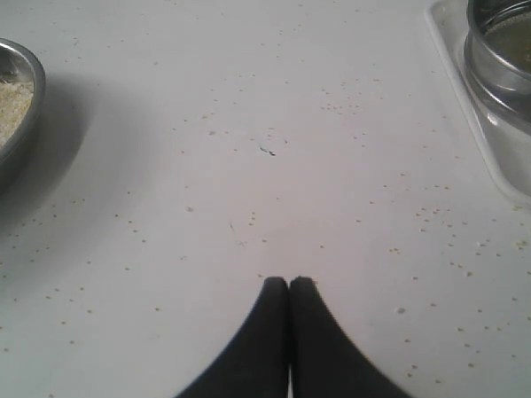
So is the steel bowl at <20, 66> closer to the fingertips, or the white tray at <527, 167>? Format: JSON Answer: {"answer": "white tray"}
